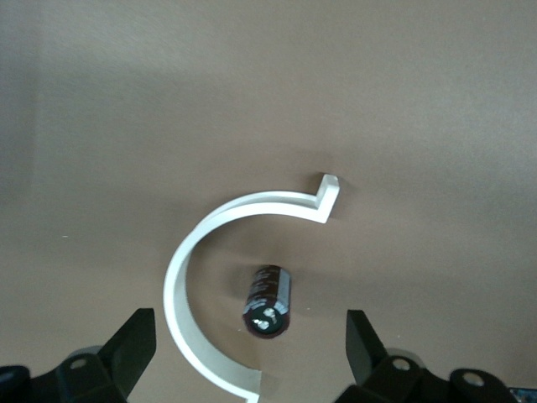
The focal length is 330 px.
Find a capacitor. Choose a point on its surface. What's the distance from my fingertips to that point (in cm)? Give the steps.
Where the fingertips would meet: at (250, 328), depth ≈ 16.4 cm
Capacitor: at (268, 301), depth ≈ 19.5 cm
Forward = object depth − fingertip depth = 19.5 − 16.4 = 3.1 cm
Right of the fingertips ≈ 0.9 cm
Down from the fingertips ≈ -0.4 cm
Distance = √(forward² + right² + down²) = √(3.1² + 0.9² + (-0.4)²) = 3.3 cm
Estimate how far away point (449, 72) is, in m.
0.192
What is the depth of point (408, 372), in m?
0.100
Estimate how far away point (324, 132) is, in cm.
20.8
